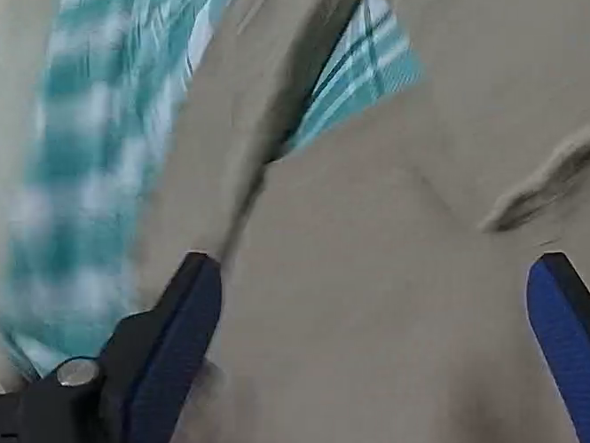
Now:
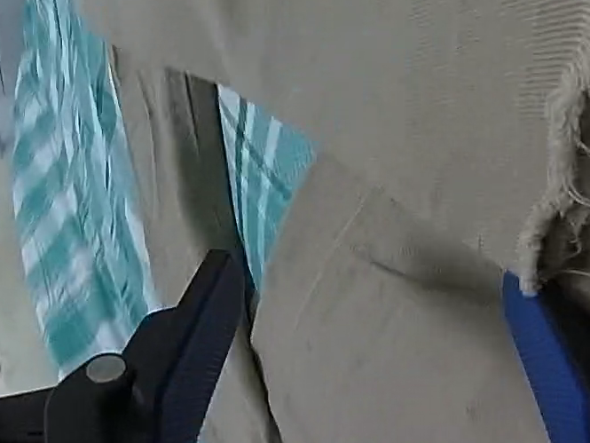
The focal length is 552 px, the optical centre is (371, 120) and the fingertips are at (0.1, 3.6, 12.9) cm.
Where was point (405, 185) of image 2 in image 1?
[459, 129]
